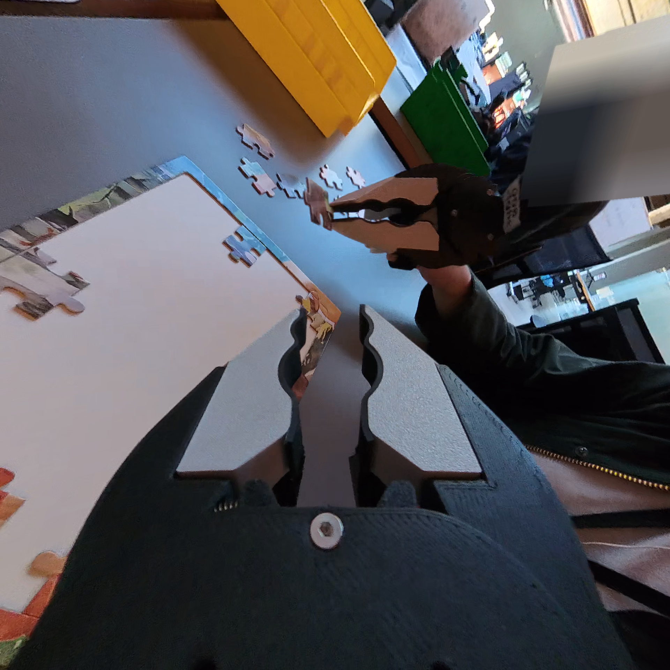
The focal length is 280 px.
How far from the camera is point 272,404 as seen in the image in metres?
0.080

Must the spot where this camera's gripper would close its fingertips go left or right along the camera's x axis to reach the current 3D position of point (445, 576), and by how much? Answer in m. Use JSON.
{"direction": "right", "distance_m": 0.018}

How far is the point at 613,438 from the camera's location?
0.313 m

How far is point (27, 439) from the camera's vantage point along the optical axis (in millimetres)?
141

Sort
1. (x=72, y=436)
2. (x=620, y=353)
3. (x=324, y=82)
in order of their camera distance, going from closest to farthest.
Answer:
(x=72, y=436) → (x=324, y=82) → (x=620, y=353)

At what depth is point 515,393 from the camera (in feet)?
1.297

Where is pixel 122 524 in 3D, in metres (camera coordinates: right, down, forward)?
(-0.041, 0.037, 0.055)

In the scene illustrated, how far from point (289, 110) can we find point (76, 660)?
52.0cm

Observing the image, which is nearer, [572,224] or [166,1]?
[572,224]

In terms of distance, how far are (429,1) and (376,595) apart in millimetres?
1650

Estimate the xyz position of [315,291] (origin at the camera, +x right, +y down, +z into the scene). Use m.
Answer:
(-0.022, -0.049, 0.318)

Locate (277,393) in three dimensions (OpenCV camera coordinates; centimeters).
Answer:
(-1.7, 1.7, 8.3)

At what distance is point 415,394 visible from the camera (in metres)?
0.082

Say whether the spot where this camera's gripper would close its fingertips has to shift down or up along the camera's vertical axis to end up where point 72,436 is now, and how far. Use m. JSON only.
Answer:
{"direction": "down", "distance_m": 0.069}

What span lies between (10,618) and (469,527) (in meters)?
0.200

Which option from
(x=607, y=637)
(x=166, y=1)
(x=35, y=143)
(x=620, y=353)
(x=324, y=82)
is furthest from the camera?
(x=620, y=353)

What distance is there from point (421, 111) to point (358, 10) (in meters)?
0.290

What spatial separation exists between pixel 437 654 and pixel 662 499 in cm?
39.9

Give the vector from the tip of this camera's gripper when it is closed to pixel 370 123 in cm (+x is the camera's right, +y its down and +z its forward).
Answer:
(7.5, -43.8, 44.7)

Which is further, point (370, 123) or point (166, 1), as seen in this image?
point (370, 123)

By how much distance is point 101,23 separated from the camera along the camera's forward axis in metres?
0.245

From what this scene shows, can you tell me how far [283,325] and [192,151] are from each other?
0.254 metres

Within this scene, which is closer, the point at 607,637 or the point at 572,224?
the point at 607,637

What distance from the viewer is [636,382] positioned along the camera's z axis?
13.53 inches

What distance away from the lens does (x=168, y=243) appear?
0.222 metres

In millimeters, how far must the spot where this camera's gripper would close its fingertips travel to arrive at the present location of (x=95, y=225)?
178

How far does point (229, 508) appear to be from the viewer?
6.4 cm
